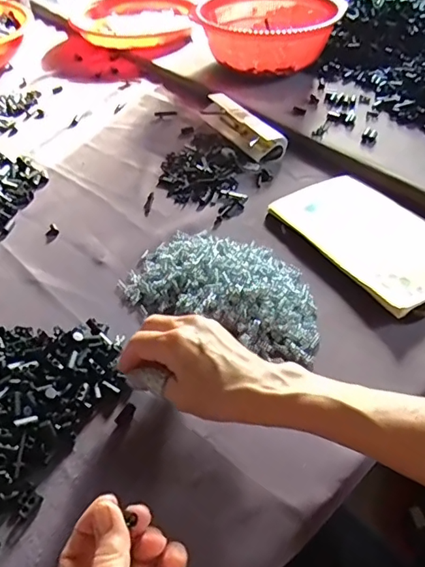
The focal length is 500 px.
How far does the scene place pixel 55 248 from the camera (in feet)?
1.839

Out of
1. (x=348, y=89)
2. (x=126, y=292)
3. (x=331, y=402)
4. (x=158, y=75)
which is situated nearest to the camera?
(x=331, y=402)

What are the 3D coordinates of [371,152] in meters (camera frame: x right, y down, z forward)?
(0.212, -0.174, 0.662)

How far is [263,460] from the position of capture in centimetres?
37.1

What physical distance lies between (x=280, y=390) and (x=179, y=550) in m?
0.116

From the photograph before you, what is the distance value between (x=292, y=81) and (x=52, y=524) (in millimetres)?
736

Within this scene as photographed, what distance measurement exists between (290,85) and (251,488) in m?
0.666

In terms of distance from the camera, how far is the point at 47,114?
800 mm

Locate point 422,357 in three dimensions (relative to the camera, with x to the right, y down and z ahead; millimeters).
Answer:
(187, 66, 441)

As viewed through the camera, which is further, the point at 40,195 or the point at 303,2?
the point at 303,2

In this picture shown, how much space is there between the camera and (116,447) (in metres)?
0.388

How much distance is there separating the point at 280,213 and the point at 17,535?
406 millimetres

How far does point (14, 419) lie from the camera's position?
376 millimetres

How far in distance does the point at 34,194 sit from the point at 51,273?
0.161 m

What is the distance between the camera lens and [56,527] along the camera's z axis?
0.346m

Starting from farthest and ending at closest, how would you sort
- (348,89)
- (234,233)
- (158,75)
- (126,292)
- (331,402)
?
(158,75) → (348,89) → (234,233) → (126,292) → (331,402)

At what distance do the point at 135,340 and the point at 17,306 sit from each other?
191mm

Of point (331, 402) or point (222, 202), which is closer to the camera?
point (331, 402)

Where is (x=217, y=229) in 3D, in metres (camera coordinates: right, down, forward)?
(0.006, -0.063, 0.582)

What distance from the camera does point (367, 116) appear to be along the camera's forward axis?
2.425ft

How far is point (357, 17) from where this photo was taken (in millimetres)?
912

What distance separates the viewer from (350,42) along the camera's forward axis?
0.869 m

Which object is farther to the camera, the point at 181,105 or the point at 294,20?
the point at 294,20
